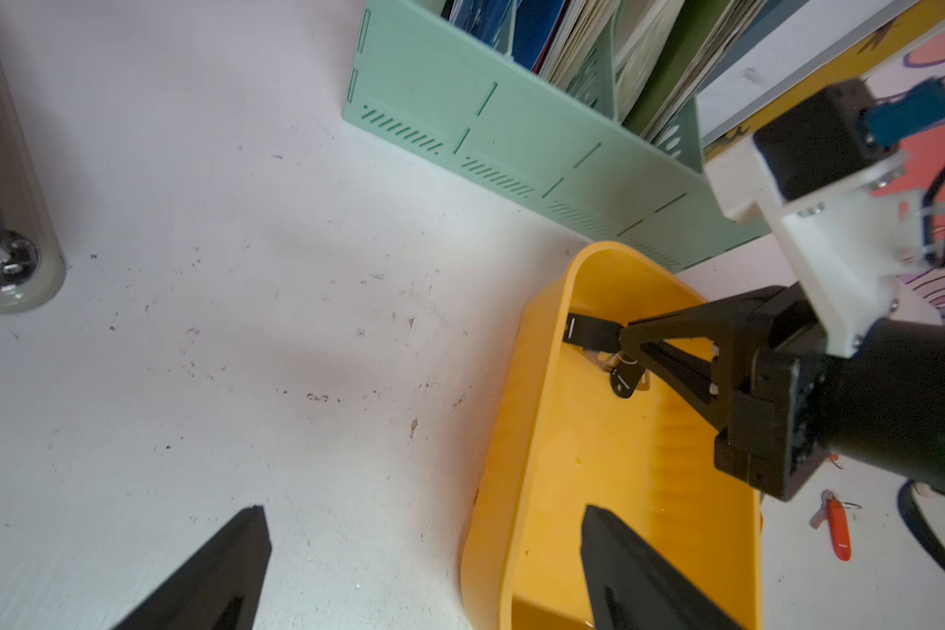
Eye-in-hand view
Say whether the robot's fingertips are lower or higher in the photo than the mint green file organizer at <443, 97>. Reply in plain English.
The robot's fingertips are lower in the photo.
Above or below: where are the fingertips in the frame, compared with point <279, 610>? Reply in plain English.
In the frame, the fingertips are above point <279, 610>.
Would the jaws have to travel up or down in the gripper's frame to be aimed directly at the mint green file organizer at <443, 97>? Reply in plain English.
In the tool frame, pointing straight at the mint green file organizer at <443, 97> requires the gripper to move up.
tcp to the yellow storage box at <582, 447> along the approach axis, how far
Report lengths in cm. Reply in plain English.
The remaining forward travel before the fingers are even with the yellow storage box at <582, 447> is 13.4 cm.
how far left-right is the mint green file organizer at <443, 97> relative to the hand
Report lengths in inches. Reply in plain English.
The left/right gap between the gripper fingers and the mint green file organizer at <443, 97> measures 0.5 in to the right.
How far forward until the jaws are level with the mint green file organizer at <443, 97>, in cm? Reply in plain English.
Counting only the direction the gripper points, the mint green file organizer at <443, 97> is ahead of the jaw tips by 20.6 cm.
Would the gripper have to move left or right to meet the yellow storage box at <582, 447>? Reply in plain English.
In the photo, the yellow storage box at <582, 447> is found to the right of the gripper.
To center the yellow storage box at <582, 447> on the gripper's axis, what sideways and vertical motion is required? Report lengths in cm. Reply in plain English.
The alignment correction needed for the yellow storage box at <582, 447> in the gripper frame is 11.5 cm to the right and 10.5 cm down.
